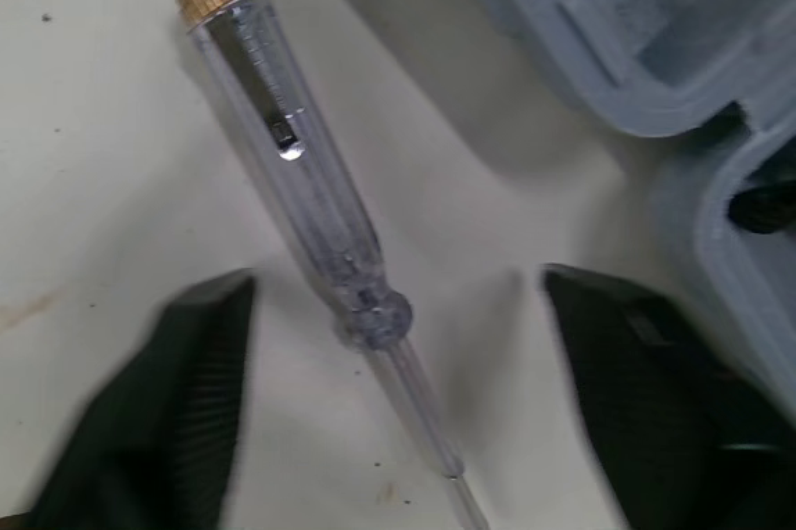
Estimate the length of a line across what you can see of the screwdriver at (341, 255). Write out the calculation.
True size ≈ 1.5 cm
Edges: (306, 272), (377, 239)
Size in the image = sqrt((377 - 306)^2 + (272 - 239)^2) = 78 px
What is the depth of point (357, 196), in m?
0.096
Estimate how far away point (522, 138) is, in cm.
9.6
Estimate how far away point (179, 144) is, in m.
0.093
